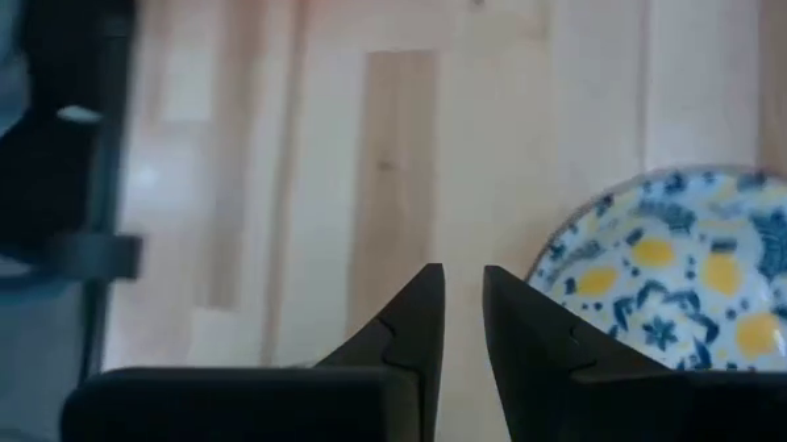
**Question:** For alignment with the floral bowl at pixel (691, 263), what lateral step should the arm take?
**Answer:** 9.7 cm to the right.

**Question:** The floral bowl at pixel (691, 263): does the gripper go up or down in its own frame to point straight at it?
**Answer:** Move down.

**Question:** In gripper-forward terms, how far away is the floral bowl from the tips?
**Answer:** That'd be 5.6 cm.

